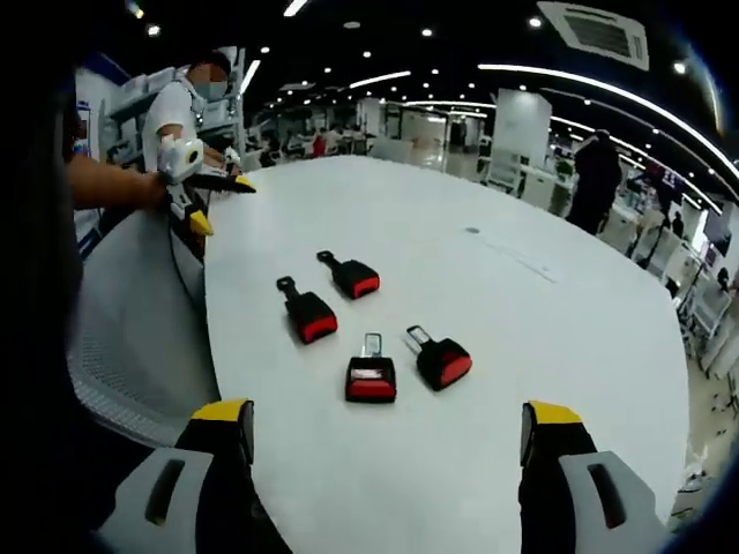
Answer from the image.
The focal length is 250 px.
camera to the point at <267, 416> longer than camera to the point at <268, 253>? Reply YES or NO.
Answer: NO
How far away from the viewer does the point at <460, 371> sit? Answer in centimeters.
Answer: Close to 25.2 centimetres.
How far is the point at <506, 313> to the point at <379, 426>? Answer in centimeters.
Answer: Somewhere around 26.6 centimetres.
